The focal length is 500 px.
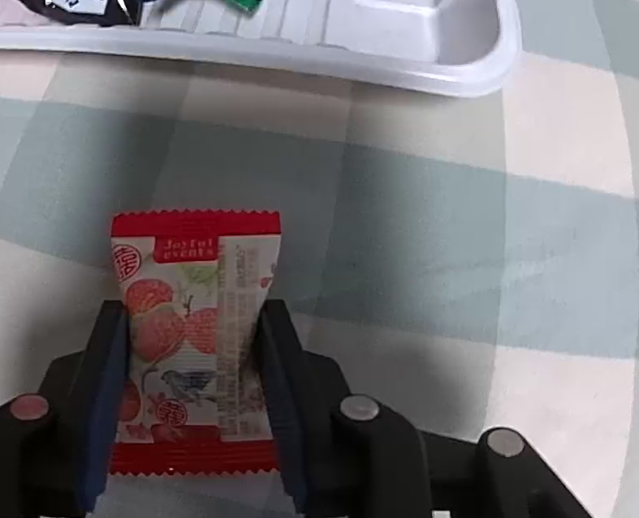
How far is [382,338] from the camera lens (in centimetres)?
13.5

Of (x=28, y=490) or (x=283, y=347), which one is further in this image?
(x=283, y=347)

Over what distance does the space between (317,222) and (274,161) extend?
0.077 ft

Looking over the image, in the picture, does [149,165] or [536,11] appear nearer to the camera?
[149,165]

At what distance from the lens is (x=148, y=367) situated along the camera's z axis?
0.114 m

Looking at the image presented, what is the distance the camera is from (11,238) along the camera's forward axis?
0.135 meters

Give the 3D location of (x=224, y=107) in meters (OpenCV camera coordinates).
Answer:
(-0.030, -0.049, 0.152)

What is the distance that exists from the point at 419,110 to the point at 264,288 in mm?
79

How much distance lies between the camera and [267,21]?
0.163 m

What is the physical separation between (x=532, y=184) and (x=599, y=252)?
33mm

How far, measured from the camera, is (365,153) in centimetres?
15.0

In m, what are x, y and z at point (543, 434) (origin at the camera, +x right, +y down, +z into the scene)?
(0.068, 0.052, 0.129)

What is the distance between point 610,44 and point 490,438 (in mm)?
175

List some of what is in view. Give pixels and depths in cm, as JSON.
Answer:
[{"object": "strawberry-print packet", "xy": [193, 267], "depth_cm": 12.0}, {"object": "tray", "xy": [433, 80], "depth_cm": 12.6}]

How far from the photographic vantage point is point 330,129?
15.2 cm

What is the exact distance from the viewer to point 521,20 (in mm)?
171

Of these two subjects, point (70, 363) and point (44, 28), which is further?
point (44, 28)

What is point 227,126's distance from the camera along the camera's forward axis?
0.494 ft
